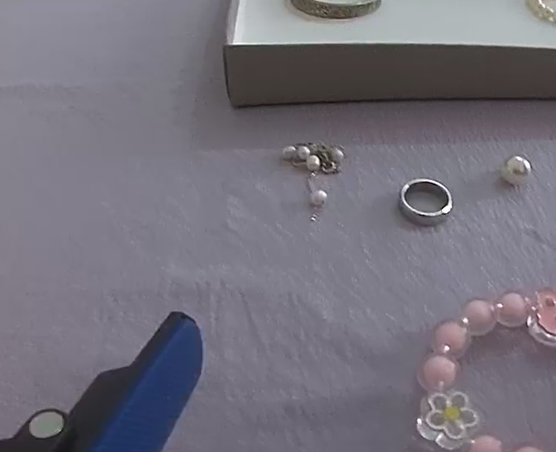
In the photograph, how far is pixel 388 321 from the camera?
166mm

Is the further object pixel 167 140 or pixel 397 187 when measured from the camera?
pixel 167 140

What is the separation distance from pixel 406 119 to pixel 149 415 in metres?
0.194

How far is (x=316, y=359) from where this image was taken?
15.9 centimetres

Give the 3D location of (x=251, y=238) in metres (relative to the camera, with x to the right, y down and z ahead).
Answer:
(-0.010, 0.005, 0.195)

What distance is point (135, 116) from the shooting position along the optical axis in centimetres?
25.4

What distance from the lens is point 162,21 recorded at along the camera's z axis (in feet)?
1.073

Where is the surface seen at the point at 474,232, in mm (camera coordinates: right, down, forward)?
(77, 3, 189)

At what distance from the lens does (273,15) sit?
0.320m

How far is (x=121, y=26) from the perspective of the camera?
0.329 m

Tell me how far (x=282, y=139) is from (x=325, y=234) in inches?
2.38

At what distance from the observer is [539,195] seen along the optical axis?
0.657ft

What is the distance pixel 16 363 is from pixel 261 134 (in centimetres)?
14.9

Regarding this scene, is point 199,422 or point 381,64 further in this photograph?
point 381,64

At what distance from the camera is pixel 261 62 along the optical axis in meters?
0.232

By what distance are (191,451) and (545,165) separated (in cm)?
19.4

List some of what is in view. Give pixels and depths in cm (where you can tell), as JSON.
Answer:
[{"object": "grey tray", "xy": [472, 71], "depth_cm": 23.3}, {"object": "silver ring", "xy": [425, 201]}, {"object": "pink bead bracelet", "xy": [522, 389]}]

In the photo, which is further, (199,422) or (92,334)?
(92,334)
